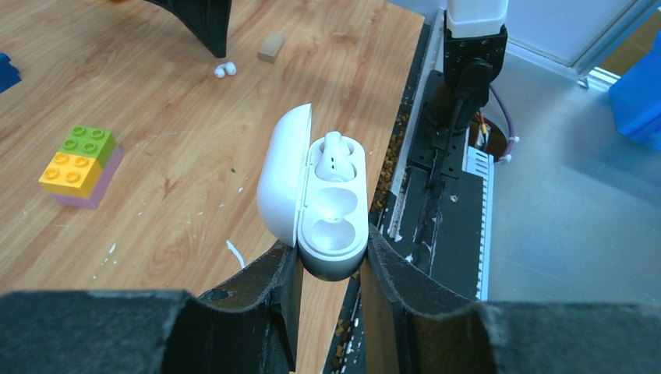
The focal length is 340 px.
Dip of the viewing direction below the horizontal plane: 56°
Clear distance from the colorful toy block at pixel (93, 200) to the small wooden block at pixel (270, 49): 21.8 cm
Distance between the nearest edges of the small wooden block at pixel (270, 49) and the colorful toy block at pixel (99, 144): 22.0 cm
